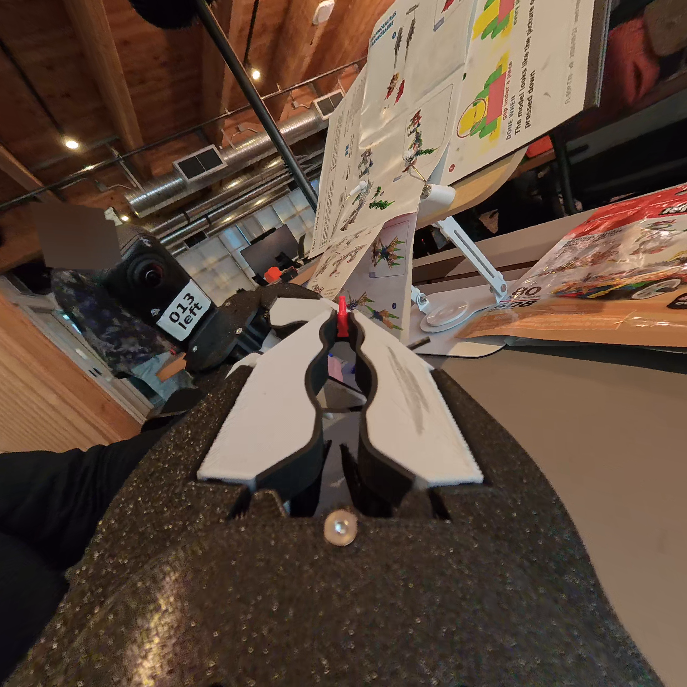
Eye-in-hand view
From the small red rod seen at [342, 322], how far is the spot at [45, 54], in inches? That's roughly 172.7 in.
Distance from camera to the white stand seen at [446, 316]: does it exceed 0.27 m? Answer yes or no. Yes.
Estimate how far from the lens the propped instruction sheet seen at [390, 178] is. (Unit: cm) Its depth is about 34.5 cm.
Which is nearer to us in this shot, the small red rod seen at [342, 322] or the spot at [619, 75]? The small red rod seen at [342, 322] is closer to the camera.
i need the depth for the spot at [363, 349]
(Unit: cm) Its depth is about 10.5 cm.
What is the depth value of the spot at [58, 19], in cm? That's 238.1 cm.
